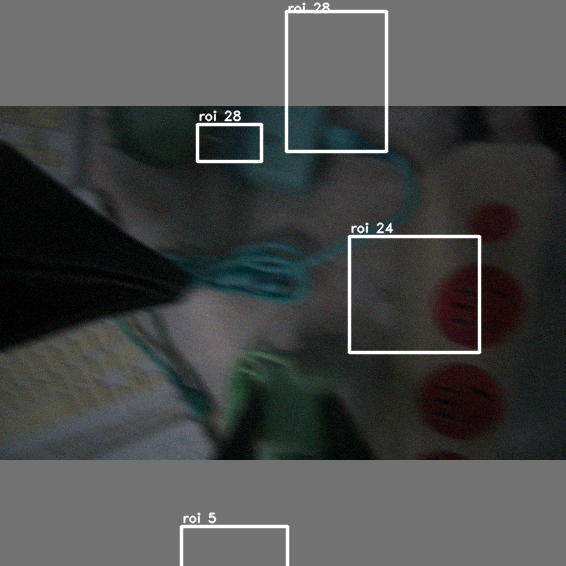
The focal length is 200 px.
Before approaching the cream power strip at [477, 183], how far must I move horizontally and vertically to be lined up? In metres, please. 0.083 metres to the right, 0.085 metres up
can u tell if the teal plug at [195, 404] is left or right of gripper left
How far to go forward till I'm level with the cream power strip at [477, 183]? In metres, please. around 0.034 metres
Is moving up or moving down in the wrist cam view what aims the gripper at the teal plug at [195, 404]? down
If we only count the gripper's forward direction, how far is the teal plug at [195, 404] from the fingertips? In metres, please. around 0.024 metres
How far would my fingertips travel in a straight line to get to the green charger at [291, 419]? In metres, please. around 0.020 metres
